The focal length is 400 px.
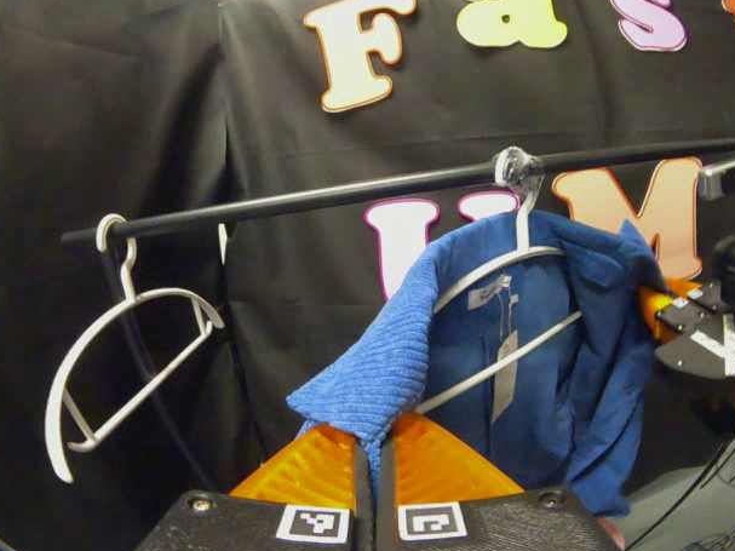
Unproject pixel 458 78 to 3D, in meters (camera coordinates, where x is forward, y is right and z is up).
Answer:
(0.663, 0.183, 0.442)

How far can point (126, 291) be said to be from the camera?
0.30 metres

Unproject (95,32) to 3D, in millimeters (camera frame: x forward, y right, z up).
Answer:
(413, -486, 450)

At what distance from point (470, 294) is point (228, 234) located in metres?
0.72

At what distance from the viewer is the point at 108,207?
0.52 meters

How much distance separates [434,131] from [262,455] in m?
1.02

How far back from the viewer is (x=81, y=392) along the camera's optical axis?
18.17 inches

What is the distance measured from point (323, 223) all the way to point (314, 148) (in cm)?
18.7

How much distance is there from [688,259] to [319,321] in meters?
0.83

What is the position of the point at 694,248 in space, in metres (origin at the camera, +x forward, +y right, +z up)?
(0.606, 0.693, 0.030)

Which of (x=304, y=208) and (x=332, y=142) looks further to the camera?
(x=332, y=142)

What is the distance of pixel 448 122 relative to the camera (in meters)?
0.69

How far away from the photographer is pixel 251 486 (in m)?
0.08

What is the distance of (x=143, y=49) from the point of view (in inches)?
21.31

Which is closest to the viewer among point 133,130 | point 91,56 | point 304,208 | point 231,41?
point 304,208

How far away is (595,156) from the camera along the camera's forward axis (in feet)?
0.89

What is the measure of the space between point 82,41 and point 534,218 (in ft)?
2.39

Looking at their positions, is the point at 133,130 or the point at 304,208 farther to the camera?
the point at 133,130

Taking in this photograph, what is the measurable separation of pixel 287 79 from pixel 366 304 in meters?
0.61

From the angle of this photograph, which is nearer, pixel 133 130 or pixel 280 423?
pixel 133 130

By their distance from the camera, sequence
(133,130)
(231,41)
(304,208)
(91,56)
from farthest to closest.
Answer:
(231,41) → (133,130) → (91,56) → (304,208)

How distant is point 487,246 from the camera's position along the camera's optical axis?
277mm

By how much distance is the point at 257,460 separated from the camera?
92.3 centimetres
